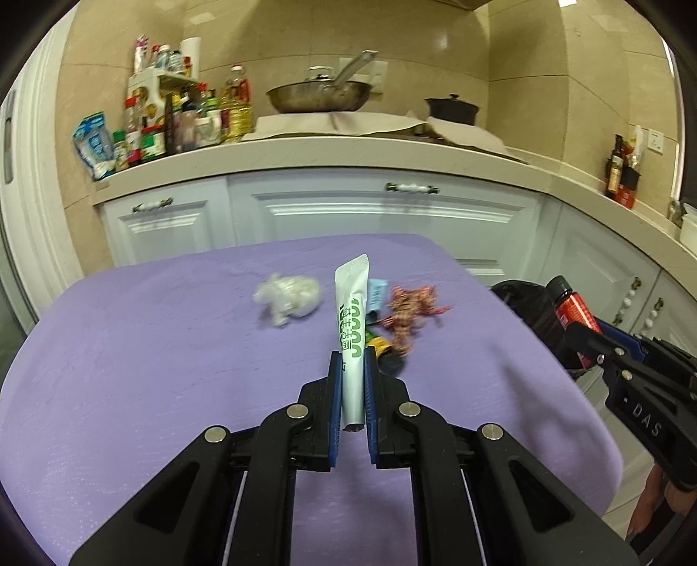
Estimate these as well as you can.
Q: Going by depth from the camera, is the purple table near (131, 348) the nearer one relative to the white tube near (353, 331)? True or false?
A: False.
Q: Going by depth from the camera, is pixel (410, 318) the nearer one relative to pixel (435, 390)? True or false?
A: False.
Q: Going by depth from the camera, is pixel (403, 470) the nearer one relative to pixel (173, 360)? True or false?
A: True.
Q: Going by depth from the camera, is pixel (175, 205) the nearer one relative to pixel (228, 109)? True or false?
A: True.
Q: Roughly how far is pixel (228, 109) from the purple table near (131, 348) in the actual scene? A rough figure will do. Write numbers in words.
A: Seventy-five centimetres.
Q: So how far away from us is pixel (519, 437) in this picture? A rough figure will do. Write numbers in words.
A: Sixteen centimetres.
